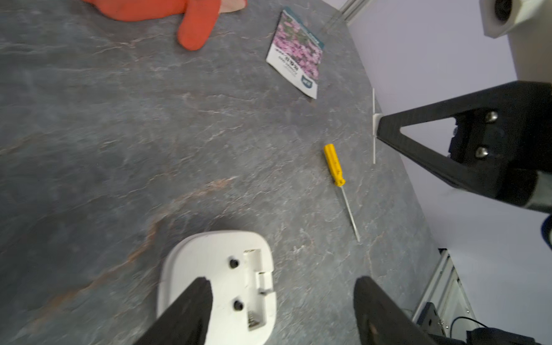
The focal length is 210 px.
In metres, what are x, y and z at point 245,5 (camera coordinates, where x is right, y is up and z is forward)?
(-0.049, 0.253, 0.337)

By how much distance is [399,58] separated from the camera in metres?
0.562

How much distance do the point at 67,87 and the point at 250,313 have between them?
23.7 cm

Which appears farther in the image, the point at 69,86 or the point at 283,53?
the point at 283,53

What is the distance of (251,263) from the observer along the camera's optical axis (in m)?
0.194

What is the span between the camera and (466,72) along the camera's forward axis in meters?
0.468

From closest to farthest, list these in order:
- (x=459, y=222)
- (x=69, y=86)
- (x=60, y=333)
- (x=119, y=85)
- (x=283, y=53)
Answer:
(x=60, y=333), (x=69, y=86), (x=119, y=85), (x=283, y=53), (x=459, y=222)

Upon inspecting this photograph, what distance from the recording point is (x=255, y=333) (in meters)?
0.173

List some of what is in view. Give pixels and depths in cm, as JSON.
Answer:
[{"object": "yellow screwdriver", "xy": [333, 165], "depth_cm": 34.7}, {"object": "seed packet", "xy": [294, 55], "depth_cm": 38.3}]

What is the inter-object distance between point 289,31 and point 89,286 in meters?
0.443

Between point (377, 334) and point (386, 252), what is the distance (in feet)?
1.219

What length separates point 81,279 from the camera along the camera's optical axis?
0.152 m

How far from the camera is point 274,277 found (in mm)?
240

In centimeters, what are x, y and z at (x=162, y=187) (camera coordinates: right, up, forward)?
(-10.5, -1.3, 19.9)

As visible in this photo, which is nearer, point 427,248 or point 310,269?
point 310,269

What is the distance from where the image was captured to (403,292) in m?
0.384

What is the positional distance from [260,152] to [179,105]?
0.352 feet

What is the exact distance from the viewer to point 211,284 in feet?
0.538
